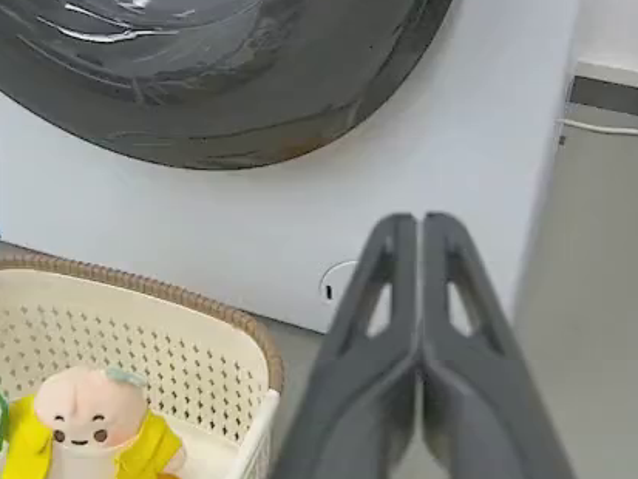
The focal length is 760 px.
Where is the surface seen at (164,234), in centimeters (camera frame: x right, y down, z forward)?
(-13.8, -0.7, 70.8)

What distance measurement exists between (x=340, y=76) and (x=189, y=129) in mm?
132

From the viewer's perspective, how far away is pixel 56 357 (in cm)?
68.0

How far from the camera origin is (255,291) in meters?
0.712

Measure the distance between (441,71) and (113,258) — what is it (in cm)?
41.4

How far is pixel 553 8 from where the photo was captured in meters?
0.427

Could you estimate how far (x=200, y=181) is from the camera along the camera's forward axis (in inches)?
25.36

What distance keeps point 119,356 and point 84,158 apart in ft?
0.567

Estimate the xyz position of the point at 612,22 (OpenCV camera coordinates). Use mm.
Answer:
(385, -286, 946)

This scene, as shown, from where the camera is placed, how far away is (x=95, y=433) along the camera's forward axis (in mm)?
532

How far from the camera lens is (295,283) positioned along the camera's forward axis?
0.683m

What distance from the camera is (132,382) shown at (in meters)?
0.538

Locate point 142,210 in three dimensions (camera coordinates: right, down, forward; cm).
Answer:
(-15.5, -2.8, 69.9)

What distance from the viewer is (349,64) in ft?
1.509

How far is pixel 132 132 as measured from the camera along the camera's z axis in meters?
0.573
